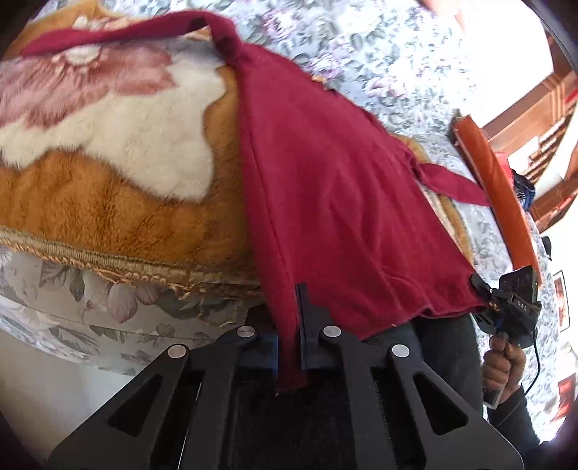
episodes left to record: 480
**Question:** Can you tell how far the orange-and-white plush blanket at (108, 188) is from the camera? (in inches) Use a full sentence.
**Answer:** The z-distance from the camera to the orange-and-white plush blanket at (108, 188) is 3.5 inches.

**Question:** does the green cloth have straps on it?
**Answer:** It has straps, but the cloth is dark red, not green.

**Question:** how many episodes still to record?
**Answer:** 480 episodes

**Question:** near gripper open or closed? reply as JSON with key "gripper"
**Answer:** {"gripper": "closed"}

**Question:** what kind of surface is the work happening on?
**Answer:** a bed with a floral cover

